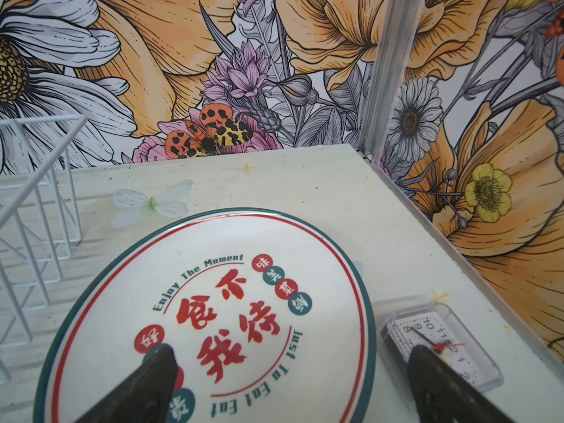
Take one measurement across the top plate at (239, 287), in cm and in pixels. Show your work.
Real span ≈ 19.8 cm
Edges: (67, 315), (372, 315)
Span in pixels = 372 - 67 = 305 px
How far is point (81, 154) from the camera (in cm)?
38.9
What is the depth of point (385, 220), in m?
0.302
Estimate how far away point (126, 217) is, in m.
0.296
